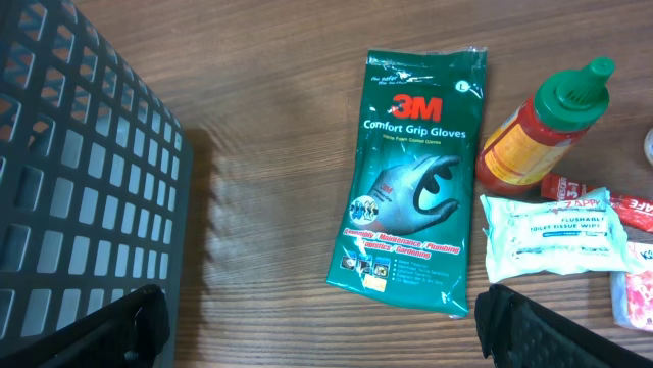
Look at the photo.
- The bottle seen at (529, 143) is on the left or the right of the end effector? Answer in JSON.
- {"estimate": "right"}
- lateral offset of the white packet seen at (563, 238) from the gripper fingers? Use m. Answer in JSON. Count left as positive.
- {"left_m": -0.213}
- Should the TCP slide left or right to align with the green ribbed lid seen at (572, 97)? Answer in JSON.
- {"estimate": "right"}
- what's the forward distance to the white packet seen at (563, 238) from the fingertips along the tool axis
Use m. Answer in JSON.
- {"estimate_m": 0.174}
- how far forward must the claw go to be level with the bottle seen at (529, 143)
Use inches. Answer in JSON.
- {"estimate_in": 6.7}
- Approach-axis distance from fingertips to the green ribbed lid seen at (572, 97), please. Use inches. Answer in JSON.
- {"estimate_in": 5.6}
